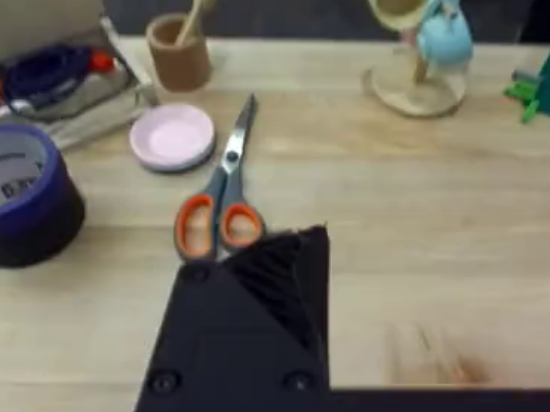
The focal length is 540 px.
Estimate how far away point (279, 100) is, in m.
0.58
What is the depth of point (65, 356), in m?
0.41
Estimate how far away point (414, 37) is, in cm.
52.1
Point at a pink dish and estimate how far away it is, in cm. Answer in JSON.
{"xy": [172, 135], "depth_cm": 53.0}
